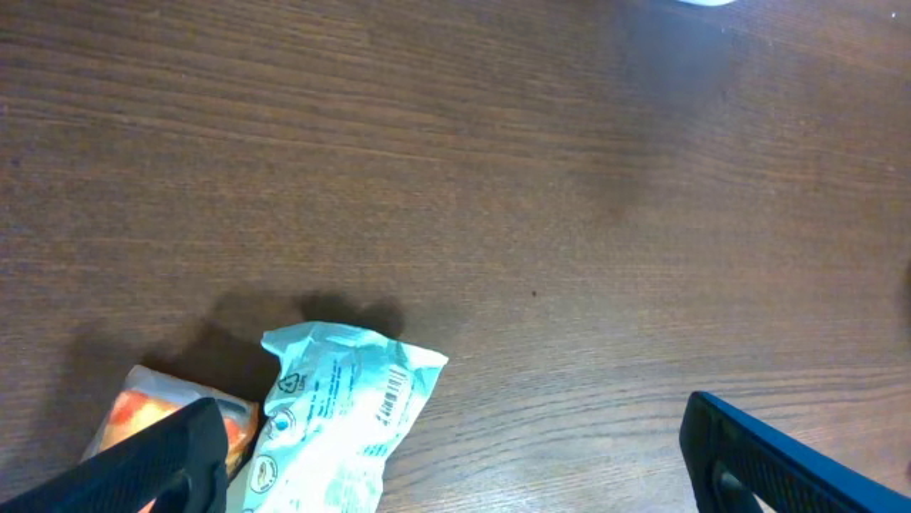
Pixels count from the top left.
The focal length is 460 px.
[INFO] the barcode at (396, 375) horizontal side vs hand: Left
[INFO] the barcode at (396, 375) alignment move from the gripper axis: Left 1.0 in; down 2.4 in
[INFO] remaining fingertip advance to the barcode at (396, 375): 3.3 in
